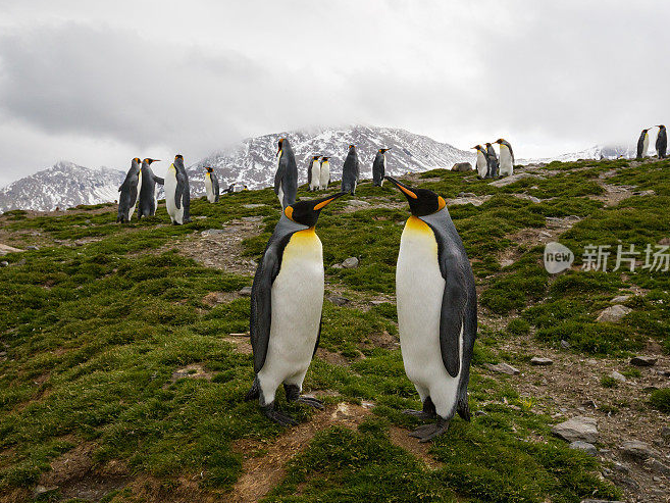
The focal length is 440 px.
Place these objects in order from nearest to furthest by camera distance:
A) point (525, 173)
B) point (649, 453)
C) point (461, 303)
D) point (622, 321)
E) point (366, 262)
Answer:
point (461, 303) < point (649, 453) < point (622, 321) < point (366, 262) < point (525, 173)

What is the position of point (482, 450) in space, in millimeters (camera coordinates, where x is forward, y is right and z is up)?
(4242, 1457, -1958)

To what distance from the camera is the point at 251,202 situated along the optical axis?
25637 mm

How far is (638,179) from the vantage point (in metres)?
20.8

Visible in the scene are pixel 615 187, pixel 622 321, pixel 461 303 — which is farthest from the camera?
pixel 615 187

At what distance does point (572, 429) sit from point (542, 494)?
5.93ft

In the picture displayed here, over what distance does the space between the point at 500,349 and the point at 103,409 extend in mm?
6626

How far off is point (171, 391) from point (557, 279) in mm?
9240

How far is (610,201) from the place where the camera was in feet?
57.6

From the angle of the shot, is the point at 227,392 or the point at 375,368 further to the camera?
the point at 375,368

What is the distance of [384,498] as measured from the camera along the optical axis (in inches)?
144

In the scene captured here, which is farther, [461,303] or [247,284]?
[247,284]

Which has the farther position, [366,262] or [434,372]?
[366,262]

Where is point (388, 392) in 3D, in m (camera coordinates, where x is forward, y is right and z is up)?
(5.80, 0.71, -1.87)

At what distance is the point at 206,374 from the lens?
6.08 metres

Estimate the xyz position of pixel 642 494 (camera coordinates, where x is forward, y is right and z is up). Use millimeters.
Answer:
(4457, 3264, -2574)

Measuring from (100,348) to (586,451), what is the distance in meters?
7.43

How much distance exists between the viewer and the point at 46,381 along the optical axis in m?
6.98

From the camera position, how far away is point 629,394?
637cm

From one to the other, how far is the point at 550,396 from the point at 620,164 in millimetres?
26863

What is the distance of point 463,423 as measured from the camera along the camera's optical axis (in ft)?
15.3

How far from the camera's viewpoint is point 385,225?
15.9 metres

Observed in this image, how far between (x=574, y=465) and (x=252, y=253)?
34.4 feet
